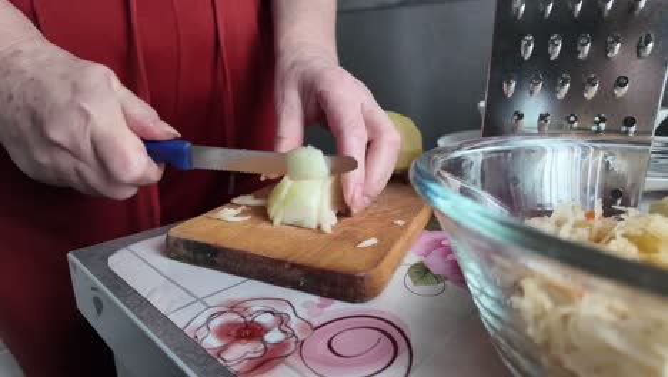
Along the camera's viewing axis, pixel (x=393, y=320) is 51 cm out.
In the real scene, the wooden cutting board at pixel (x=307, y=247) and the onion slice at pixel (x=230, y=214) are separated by 8 cm, point to point.
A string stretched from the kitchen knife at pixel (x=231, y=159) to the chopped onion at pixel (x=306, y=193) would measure 6 cm.
